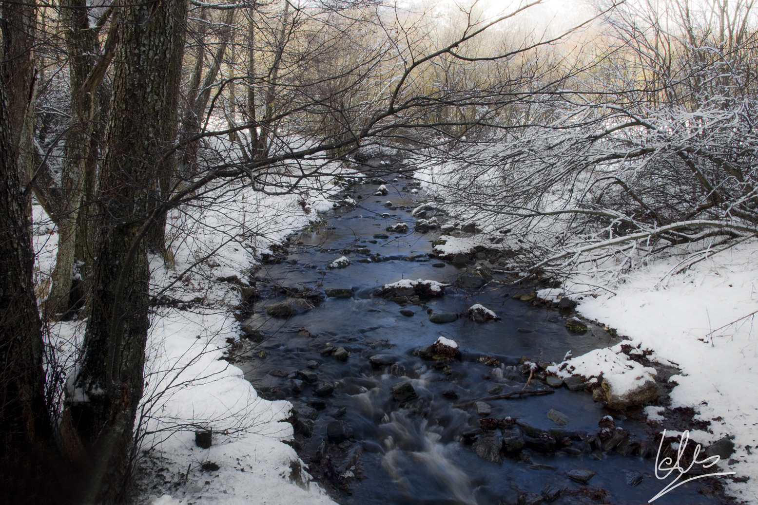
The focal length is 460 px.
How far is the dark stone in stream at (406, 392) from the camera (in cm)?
548.4
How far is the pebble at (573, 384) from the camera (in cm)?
541.2
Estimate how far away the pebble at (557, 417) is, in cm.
488.7
